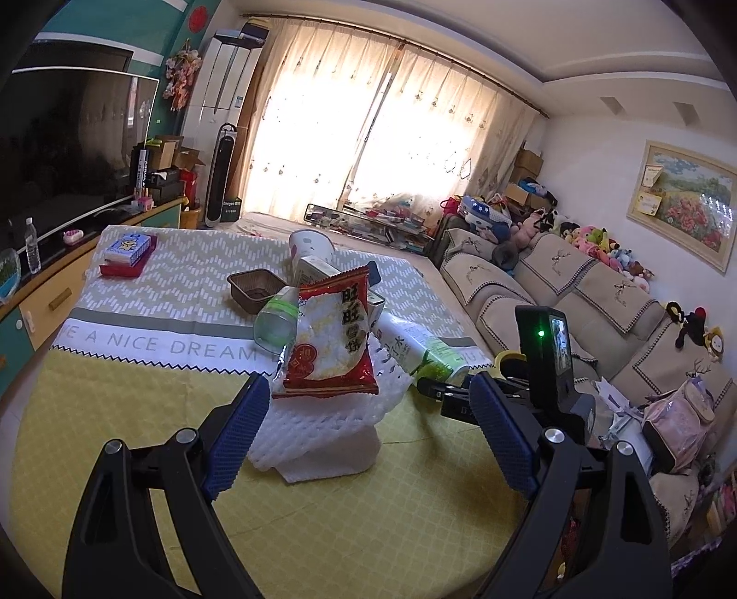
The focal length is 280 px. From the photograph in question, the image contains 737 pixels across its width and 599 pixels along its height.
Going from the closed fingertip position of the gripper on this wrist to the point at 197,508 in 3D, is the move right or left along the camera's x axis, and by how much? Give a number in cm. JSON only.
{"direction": "left", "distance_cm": 3.9}

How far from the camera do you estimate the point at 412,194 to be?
285.2 cm

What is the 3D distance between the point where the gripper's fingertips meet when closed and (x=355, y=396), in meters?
0.077

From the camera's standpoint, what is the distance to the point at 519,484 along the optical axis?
0.201 ft

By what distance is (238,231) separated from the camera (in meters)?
1.961

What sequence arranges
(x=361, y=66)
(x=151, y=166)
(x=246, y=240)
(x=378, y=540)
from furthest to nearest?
(x=361, y=66) → (x=151, y=166) → (x=246, y=240) → (x=378, y=540)

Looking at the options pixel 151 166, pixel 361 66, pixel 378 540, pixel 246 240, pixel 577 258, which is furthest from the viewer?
pixel 361 66

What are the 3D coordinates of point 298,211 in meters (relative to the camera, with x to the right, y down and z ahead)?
(-0.707, -0.966, 2.816)

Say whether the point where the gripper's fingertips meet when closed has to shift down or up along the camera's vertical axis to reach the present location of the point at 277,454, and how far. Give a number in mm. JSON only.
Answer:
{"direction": "down", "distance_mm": 76}

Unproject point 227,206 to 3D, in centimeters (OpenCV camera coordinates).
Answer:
(-133.5, -93.4, 238.6)

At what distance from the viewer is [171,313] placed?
0.934 feet

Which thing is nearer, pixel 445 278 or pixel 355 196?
pixel 445 278

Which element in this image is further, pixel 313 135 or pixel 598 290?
pixel 313 135

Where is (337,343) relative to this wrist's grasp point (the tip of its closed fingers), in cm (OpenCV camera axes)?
(-2.2, -0.5, 8.6)

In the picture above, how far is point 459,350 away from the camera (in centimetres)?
42.7

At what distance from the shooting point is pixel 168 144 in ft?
4.530

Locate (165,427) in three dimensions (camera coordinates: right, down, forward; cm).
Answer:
(-16.6, 10.2, 17.4)

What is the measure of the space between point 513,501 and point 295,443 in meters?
0.225

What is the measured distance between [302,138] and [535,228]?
2.430 meters

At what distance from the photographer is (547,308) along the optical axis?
0.632 feet

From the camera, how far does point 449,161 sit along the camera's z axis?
267.8cm

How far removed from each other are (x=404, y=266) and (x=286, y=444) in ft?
1.568

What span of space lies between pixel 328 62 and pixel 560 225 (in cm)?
271.4

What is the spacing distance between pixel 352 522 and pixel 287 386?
11.9 centimetres

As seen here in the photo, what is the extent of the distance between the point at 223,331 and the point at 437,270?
2371mm

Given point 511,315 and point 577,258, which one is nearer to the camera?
point 511,315

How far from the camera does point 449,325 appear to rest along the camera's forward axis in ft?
1.593
